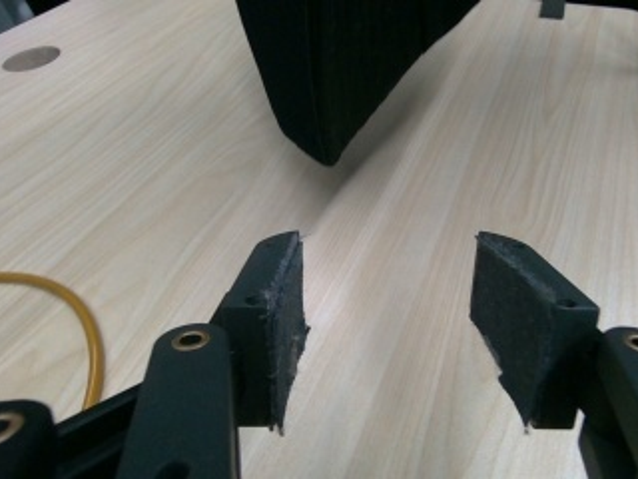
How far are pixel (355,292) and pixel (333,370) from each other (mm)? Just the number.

40

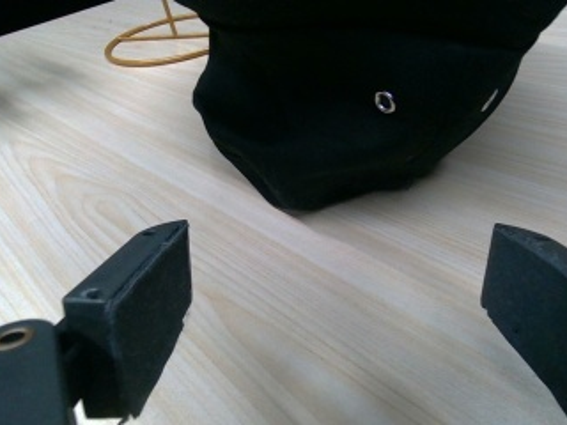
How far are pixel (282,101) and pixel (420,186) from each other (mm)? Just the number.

85

